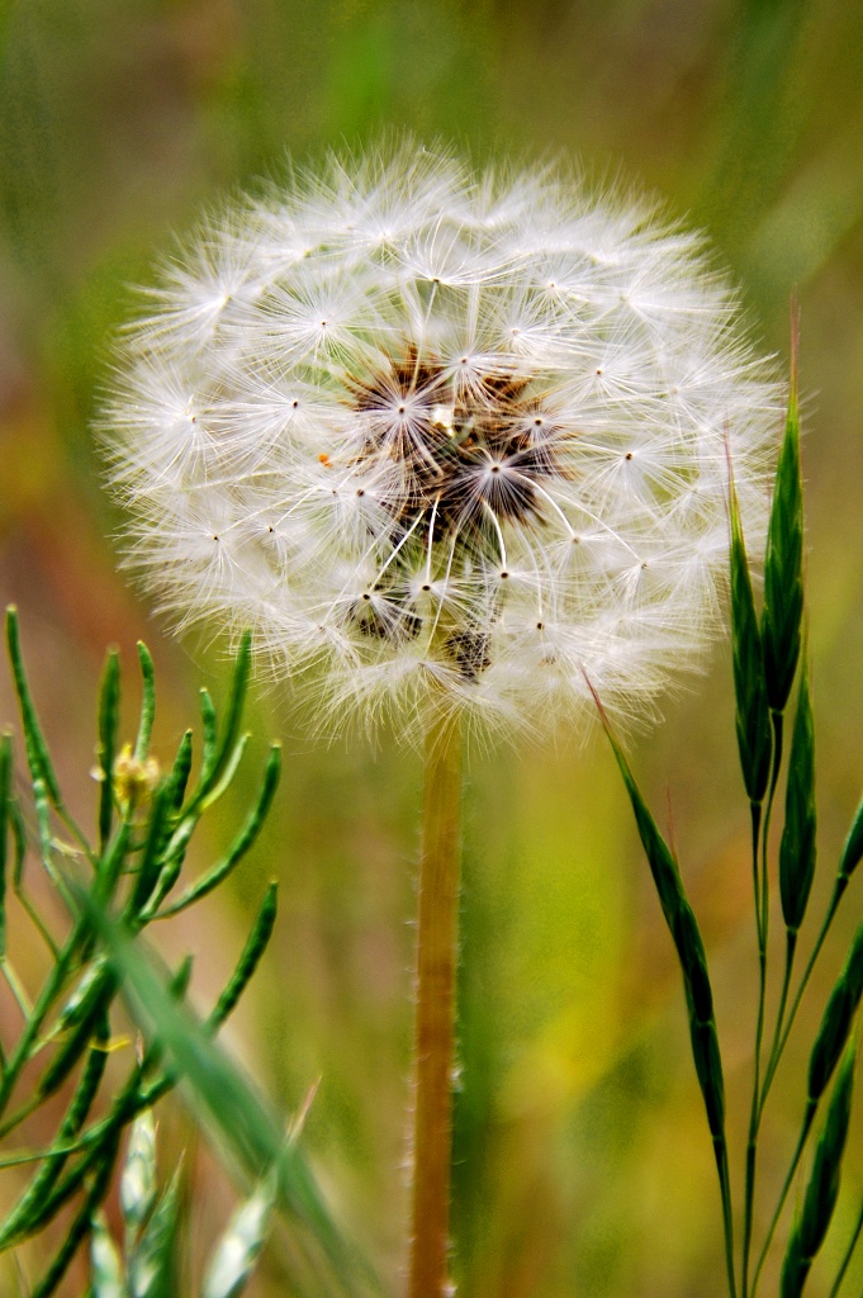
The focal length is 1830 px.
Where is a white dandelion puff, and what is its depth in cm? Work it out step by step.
Pixel: (445, 439)
Edges: (118, 387), (762, 491)
Apparent size = sqrt((762 - 118)^2 + (491 - 387)^2) = 652 px
Physical size: about 4.4 cm
Depth = focal length * physical size / apparent size = 1830 * 4.4 / 652 = 12.3 cm
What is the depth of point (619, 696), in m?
0.13
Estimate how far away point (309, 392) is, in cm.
12.3
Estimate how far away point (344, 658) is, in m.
0.12
